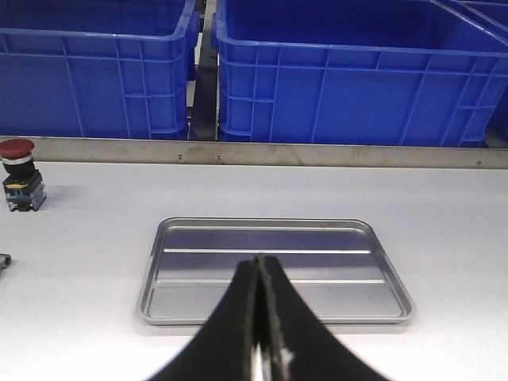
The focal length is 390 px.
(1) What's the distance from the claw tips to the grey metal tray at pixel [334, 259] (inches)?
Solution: About 11.7 in.
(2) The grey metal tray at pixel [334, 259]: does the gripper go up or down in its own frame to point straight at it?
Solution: Down.
